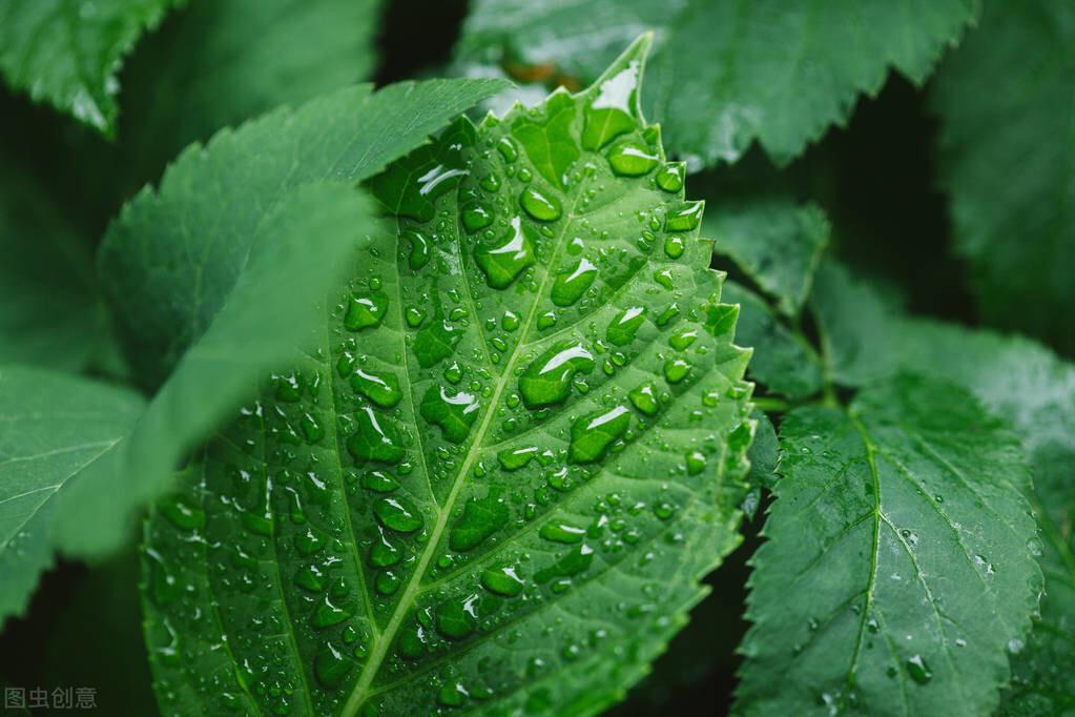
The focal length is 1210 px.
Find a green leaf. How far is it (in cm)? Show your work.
Location: (238, 196)
Endpoints: (115, 305), (482, 80)
Apparent size = √((482 − 115)² + (305 − 80)²) = 430 px
Real size ≈ 5.3 cm
Depth = focal length × real size ÷ apparent size = 1210 × 5.3 ÷ 430 = 14.9 cm
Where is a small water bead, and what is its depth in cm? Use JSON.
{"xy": [554, 374], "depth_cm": 13.0}
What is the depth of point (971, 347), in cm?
18.4
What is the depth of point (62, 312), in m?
0.195
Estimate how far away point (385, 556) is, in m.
0.130
